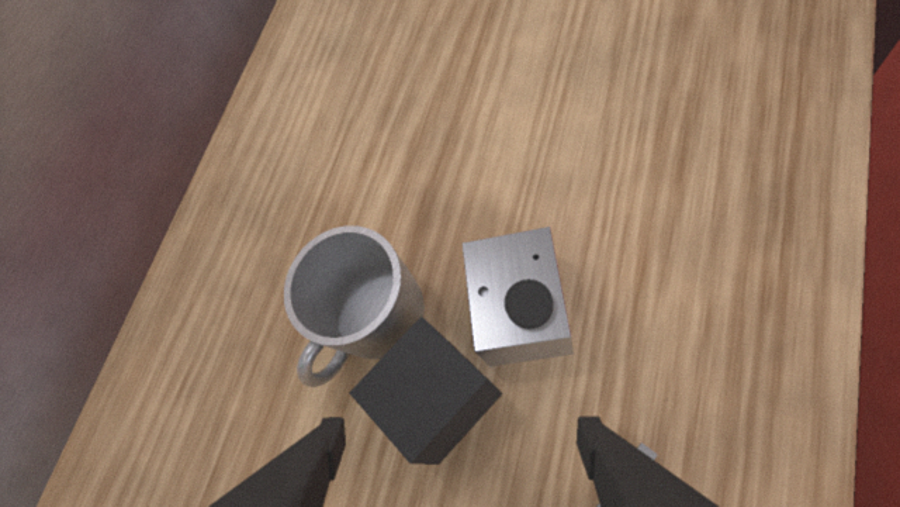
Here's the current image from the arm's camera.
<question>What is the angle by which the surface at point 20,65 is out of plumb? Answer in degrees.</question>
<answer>0°.</answer>
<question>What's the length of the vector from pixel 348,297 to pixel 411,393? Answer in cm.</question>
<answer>12.8 cm.</answer>
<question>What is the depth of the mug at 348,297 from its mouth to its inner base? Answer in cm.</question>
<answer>6.5 cm.</answer>
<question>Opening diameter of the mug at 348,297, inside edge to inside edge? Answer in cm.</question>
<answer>7.4 cm.</answer>
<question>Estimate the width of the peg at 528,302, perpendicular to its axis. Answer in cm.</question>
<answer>3.0 cm.</answer>
